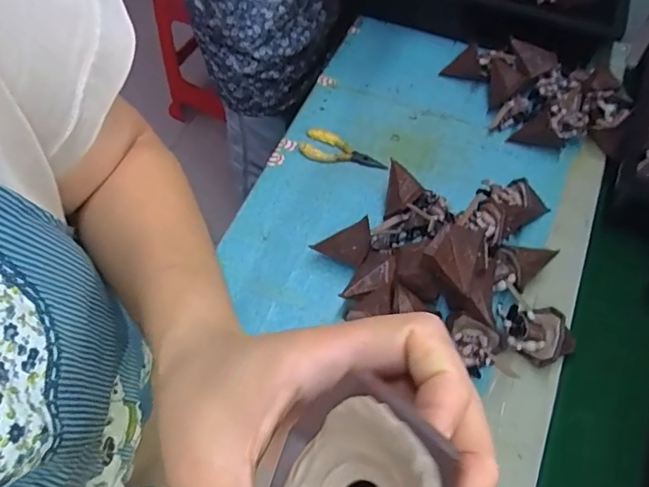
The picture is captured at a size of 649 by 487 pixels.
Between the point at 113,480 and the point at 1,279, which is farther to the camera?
the point at 113,480

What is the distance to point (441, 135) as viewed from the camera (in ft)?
2.426

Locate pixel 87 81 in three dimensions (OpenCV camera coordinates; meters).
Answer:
(-0.124, -0.085, 0.257)

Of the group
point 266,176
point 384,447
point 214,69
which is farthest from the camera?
point 214,69

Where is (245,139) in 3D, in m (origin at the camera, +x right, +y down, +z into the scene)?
(-0.180, -0.237, 1.117)

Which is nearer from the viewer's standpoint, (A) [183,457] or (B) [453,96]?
(A) [183,457]

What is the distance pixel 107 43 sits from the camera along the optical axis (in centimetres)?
26.2

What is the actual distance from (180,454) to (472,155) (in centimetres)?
64.9

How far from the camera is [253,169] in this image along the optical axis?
3.911 ft

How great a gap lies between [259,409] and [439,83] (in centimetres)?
73.2

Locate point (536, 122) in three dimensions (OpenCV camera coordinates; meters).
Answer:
(0.310, -0.177, 0.714)

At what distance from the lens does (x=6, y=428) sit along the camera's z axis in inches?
6.83

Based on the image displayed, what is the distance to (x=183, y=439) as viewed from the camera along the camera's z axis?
0.166 m

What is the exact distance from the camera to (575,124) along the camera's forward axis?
0.680 m

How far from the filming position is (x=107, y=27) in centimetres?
26.2

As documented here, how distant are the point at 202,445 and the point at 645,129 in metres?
0.815

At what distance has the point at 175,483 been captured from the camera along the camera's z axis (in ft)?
0.516

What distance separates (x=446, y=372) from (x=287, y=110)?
1008mm

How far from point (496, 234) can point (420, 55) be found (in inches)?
15.72

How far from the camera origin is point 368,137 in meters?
0.741

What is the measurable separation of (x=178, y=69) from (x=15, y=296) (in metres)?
1.471

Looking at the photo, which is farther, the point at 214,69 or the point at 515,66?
the point at 214,69

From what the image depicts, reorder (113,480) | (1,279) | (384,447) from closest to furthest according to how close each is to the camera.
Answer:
(384,447), (1,279), (113,480)
